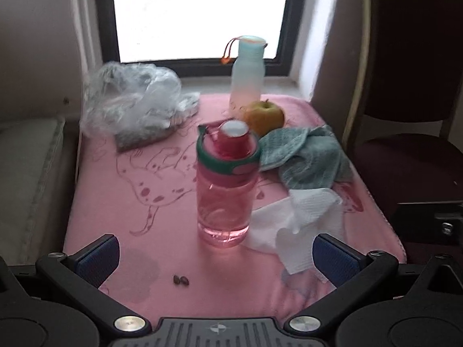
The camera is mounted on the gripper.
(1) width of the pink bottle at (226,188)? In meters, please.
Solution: 0.066 m
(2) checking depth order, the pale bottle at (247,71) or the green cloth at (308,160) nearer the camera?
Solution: the green cloth
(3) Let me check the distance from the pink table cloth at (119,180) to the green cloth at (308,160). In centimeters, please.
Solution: 30.8 cm
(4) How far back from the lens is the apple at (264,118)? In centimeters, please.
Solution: 53.1 cm
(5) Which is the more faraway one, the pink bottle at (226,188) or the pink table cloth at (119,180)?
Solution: the pink table cloth
